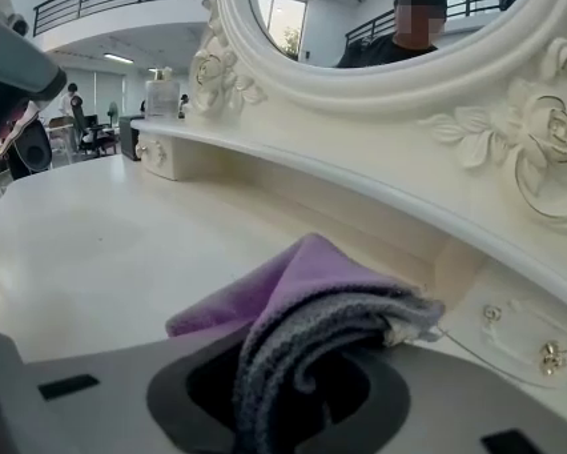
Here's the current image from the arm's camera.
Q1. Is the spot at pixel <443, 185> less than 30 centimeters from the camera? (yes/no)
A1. yes

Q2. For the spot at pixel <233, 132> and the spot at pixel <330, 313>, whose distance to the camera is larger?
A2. spot at pixel <233, 132>

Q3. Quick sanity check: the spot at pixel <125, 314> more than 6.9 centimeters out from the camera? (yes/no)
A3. yes

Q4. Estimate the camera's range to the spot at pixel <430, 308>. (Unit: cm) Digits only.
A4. 6.7

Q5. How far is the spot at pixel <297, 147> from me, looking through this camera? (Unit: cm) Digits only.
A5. 27.4

